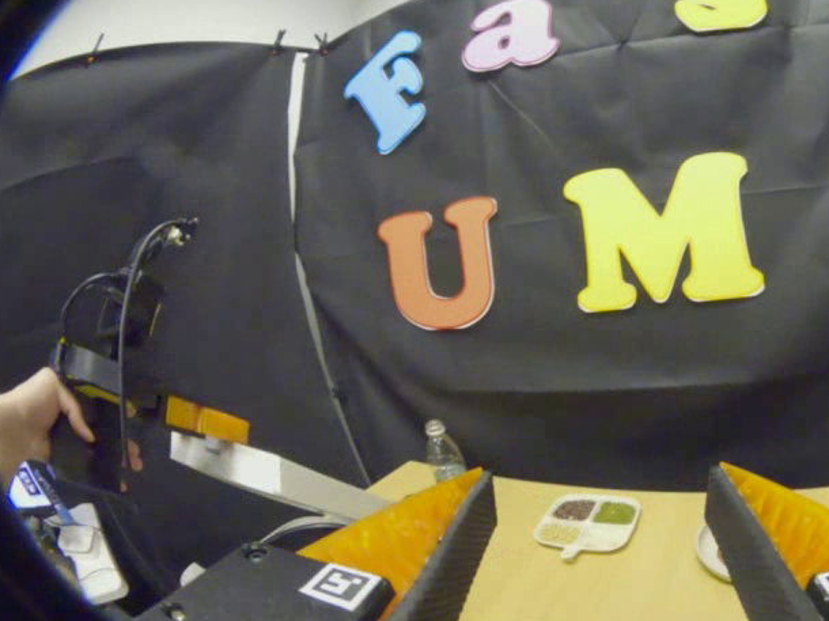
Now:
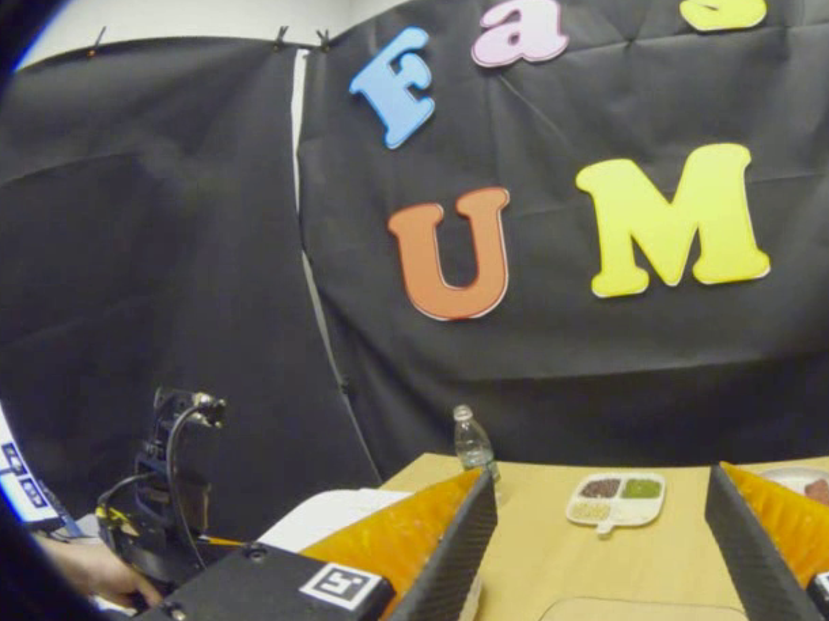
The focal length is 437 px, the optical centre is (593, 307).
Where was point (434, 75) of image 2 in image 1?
[425, 80]
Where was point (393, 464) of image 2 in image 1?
[380, 469]
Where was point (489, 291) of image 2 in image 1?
[476, 302]
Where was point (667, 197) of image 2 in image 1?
[658, 209]
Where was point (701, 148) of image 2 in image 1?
[695, 157]
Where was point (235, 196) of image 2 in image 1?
[232, 201]
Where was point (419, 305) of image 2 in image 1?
[407, 313]
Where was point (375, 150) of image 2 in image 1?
[368, 155]
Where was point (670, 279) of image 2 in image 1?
[659, 295]
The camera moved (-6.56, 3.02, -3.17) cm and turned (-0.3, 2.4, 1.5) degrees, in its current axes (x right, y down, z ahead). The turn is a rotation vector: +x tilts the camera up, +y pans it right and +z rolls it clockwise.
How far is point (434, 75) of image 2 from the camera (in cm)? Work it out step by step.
Match in image 1: (425, 80)
Lens distortion: too large to triangulate
Estimated depth ≈ 88.1 cm
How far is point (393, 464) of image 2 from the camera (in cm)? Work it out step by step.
Match in image 1: (380, 469)
Lens distortion: too large to triangulate
Estimated depth ≈ 106.4 cm
